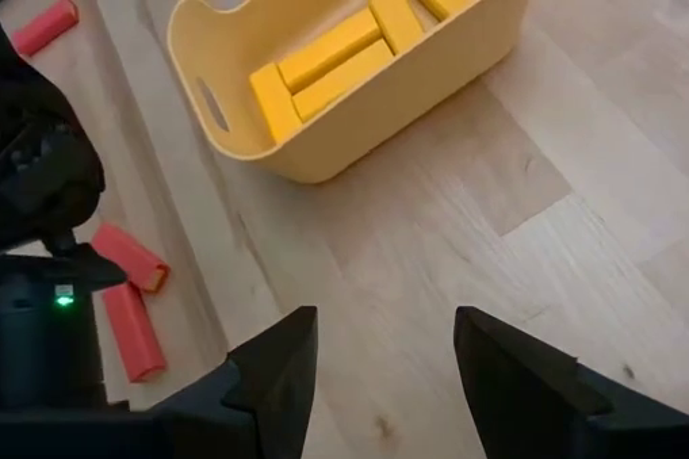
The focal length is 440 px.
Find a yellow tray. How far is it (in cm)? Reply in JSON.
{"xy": [225, 41], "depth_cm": 30.2}
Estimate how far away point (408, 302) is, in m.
0.259
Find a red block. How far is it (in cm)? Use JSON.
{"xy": [140, 351], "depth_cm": 30.6}
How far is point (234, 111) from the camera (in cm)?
29.7
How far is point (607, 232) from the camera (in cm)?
22.8
